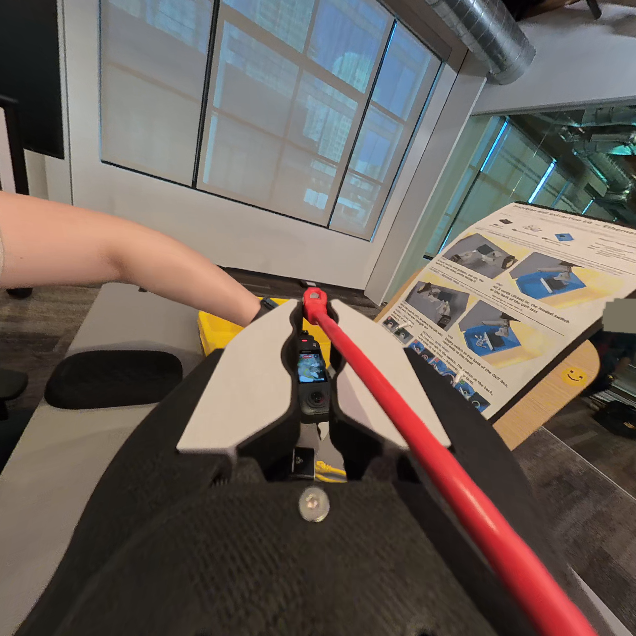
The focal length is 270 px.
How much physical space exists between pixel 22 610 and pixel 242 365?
365mm

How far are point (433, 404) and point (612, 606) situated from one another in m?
2.006

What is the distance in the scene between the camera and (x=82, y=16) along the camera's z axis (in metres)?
1.796

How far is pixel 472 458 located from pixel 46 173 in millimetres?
2831

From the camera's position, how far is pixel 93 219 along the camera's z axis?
313 millimetres

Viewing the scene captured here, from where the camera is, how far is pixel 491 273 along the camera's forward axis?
47.9 centimetres

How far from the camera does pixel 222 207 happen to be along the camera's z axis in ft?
8.963

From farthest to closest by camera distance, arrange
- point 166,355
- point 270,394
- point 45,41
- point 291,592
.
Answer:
point 45,41 → point 166,355 → point 270,394 → point 291,592

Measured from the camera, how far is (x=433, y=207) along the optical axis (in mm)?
3464

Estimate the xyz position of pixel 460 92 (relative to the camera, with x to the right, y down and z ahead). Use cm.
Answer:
(157.1, -247.8, 293.4)

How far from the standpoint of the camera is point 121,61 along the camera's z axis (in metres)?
2.013

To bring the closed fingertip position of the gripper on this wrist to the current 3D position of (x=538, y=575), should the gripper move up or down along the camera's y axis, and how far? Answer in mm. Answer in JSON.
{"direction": "down", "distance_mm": 46}

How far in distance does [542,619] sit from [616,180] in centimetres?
654.2

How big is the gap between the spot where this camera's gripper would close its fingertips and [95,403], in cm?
45.1

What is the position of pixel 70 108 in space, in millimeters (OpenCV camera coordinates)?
(-1834, -1552, 1976)

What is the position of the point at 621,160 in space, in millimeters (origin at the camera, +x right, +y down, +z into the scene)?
(4280, -2218, 3766)

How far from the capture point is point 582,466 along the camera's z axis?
6.429 feet

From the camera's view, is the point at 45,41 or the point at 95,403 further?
the point at 45,41

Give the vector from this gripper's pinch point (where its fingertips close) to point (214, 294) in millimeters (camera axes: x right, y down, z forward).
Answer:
(-151, -27, 248)

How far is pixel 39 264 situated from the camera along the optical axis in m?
0.289

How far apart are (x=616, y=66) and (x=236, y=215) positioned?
10.821 ft

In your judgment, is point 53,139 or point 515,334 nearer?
point 515,334

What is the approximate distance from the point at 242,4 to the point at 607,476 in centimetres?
455.2

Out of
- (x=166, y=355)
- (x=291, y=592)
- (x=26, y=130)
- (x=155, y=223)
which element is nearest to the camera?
(x=291, y=592)

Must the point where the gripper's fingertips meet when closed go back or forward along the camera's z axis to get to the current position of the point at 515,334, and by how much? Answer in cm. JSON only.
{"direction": "forward", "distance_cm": 26.8}

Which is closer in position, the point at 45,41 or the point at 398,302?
the point at 398,302

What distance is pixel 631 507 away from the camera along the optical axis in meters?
1.737
